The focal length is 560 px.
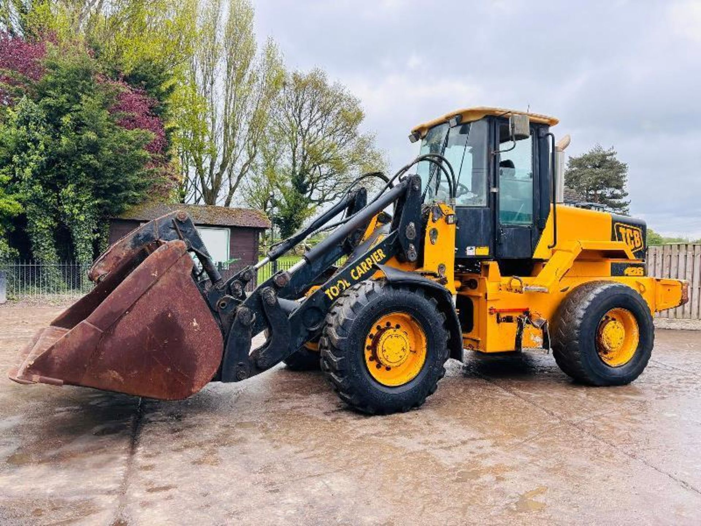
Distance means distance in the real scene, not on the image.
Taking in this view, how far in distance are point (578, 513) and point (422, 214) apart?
2.90 meters

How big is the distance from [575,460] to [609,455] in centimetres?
27

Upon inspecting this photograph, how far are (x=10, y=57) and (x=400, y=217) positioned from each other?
1626 cm

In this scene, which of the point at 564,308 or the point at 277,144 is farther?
the point at 277,144

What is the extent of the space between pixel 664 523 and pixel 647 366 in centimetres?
453

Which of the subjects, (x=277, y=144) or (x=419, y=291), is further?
(x=277, y=144)

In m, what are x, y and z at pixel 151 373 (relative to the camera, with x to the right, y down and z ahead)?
(-1.33, 0.74, 3.74)

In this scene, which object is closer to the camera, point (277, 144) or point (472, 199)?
point (472, 199)

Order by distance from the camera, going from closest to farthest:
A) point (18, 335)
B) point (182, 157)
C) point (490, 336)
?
point (490, 336) < point (18, 335) < point (182, 157)

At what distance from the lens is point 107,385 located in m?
3.62

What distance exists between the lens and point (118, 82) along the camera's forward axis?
1723cm

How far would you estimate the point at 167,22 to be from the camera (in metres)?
24.0

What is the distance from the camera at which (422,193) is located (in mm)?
5746

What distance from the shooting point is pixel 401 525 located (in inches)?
111

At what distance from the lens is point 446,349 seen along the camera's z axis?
479cm

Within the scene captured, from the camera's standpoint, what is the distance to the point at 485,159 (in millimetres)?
5645

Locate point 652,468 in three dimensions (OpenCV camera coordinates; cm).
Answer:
(191, 130, 355)

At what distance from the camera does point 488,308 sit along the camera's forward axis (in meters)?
5.52

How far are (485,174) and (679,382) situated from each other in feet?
10.1

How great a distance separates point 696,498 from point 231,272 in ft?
56.2

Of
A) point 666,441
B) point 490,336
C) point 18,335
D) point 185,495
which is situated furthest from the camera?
point 18,335

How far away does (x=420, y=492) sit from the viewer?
125 inches

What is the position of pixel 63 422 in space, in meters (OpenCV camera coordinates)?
(-2.24, 1.24, 4.36)
